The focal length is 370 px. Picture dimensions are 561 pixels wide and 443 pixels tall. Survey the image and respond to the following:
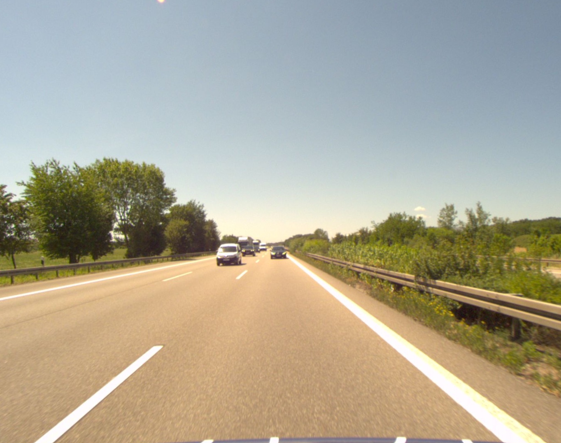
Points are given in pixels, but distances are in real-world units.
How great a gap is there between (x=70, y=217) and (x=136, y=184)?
19151 mm

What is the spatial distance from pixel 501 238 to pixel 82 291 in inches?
1800

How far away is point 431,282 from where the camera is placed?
7.99 meters

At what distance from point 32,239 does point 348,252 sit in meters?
25.1

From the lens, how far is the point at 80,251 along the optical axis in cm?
3389

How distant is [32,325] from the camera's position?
819 centimetres

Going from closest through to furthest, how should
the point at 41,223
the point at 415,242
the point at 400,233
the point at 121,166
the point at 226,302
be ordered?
the point at 226,302, the point at 41,223, the point at 121,166, the point at 415,242, the point at 400,233

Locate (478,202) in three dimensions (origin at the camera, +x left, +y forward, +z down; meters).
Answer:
(-26.55, 51.32, -2.35)

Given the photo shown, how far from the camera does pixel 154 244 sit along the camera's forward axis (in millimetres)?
52710

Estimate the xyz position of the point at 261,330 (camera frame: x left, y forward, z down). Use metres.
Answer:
(0.38, 7.12, 2.13)

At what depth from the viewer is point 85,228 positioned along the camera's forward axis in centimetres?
3362

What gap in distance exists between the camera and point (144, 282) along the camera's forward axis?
1802 cm

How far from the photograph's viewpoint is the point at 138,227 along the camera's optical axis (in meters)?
50.0

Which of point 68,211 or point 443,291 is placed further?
point 68,211

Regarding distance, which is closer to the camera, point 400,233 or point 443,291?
point 443,291

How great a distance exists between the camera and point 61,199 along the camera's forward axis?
110ft

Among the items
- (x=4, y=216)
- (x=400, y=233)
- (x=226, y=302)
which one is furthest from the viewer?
(x=400, y=233)

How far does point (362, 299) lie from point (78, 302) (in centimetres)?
894

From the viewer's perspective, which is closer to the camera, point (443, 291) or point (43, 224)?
point (443, 291)

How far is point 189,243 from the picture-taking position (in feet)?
227

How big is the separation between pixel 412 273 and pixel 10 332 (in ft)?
29.1

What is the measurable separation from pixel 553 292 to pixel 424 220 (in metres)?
73.4

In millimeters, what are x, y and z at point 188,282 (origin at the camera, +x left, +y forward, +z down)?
(4371, 17355, 2894)
